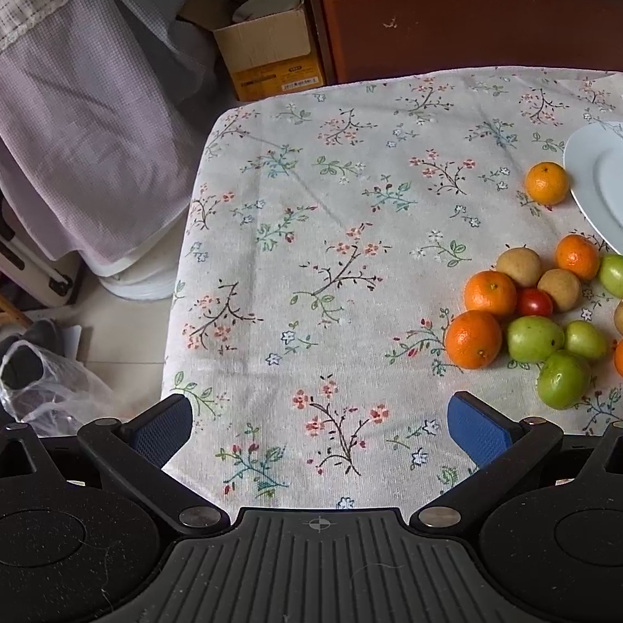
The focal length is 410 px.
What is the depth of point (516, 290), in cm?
23.2
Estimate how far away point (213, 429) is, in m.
0.222
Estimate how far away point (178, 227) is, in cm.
62.1
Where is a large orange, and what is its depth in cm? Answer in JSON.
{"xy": [473, 337], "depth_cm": 20.8}
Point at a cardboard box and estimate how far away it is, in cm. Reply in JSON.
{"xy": [269, 55], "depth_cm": 48.1}
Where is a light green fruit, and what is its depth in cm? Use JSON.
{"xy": [531, 337], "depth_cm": 20.3}
